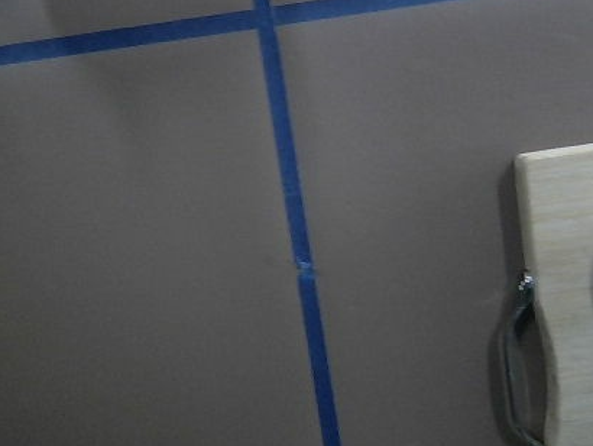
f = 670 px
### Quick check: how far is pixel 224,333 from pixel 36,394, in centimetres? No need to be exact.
roughly 11 cm

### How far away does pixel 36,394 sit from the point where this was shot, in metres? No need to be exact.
roughly 0.38 m

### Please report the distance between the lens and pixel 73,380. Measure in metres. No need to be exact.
roughly 0.38 m

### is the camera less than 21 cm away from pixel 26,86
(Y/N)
N

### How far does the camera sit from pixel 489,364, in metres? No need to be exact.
roughly 0.37 m

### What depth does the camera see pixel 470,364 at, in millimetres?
roughly 373 mm

